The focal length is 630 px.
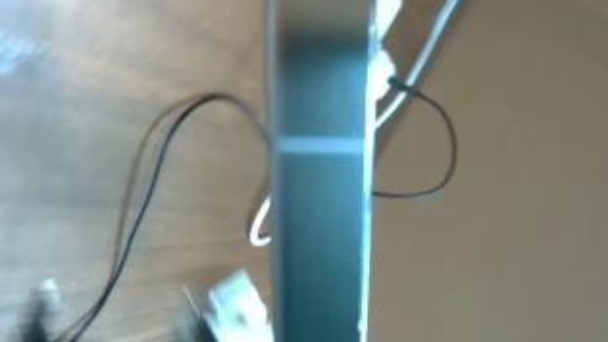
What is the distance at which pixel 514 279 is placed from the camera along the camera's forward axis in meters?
0.956

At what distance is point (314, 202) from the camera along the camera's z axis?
0.055m

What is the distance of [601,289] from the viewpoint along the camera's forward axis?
0.923m

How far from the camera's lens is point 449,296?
984 millimetres

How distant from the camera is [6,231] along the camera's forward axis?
359mm

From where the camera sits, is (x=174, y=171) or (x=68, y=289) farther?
(x=174, y=171)

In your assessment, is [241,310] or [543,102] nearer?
[241,310]

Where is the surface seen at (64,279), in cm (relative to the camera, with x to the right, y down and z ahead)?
(-16.6, 7.6, 43.3)

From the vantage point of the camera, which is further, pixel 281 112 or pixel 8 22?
pixel 8 22

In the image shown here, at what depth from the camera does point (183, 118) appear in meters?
0.457

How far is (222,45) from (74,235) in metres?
0.166

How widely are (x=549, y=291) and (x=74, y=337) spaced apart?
0.725m

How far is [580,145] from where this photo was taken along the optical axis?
3.067ft

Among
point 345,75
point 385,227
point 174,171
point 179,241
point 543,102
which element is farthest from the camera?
point 385,227

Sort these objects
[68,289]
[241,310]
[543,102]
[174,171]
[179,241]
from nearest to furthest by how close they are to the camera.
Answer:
1. [241,310]
2. [68,289]
3. [174,171]
4. [179,241]
5. [543,102]

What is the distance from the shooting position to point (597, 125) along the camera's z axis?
92.9 centimetres

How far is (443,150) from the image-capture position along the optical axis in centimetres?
99.4

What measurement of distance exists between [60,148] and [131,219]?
0.116 metres

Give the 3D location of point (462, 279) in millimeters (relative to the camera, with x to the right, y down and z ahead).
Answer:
(254, 174, 978)

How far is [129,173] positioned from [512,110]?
69.5cm

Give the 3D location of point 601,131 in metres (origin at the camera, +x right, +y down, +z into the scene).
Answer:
(0.446, -0.059, 0.927)

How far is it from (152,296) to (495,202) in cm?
59.7

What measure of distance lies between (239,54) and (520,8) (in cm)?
63.2
